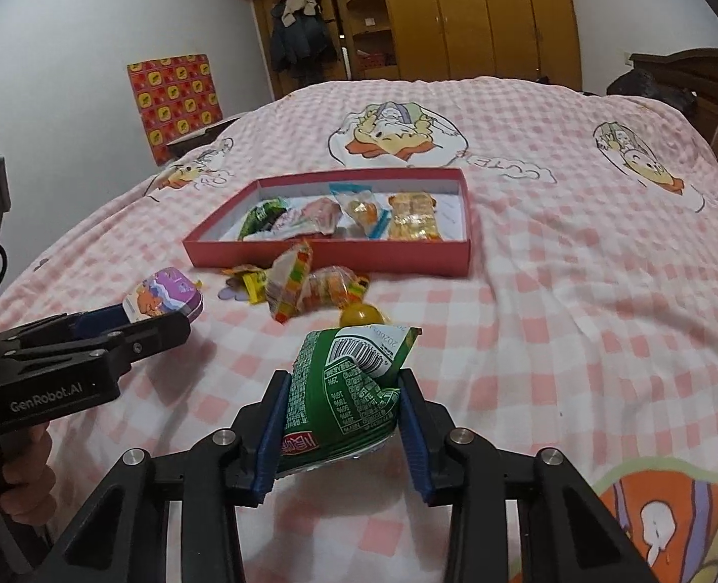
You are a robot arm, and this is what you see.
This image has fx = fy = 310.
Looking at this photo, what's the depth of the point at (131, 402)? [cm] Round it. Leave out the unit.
16
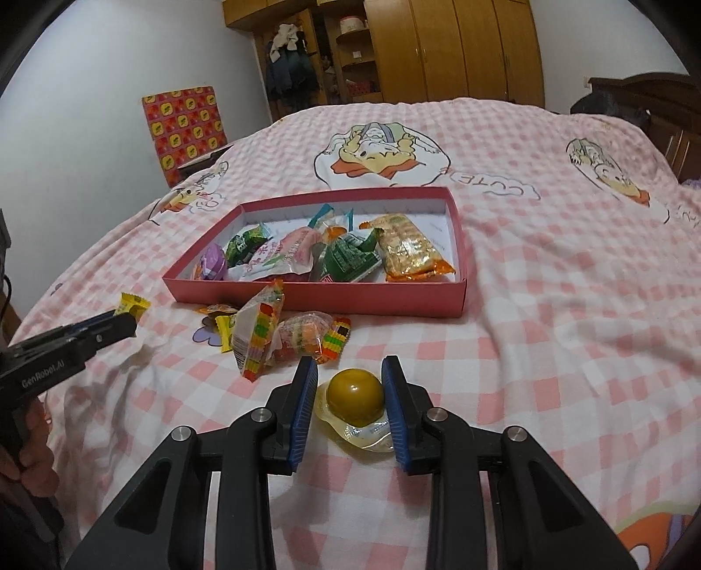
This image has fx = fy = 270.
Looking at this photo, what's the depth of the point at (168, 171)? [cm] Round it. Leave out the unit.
152
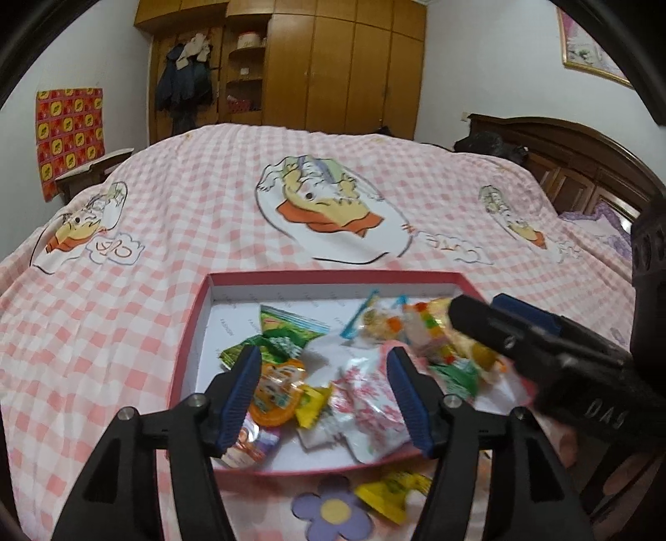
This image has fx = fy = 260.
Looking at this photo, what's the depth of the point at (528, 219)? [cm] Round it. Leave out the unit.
63
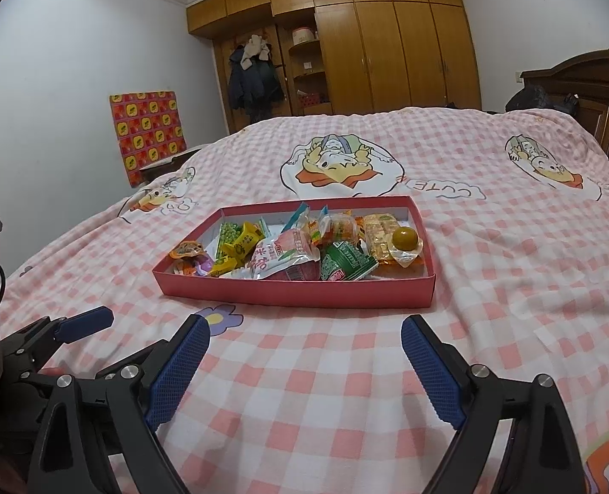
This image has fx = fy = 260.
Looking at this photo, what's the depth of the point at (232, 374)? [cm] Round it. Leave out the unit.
15
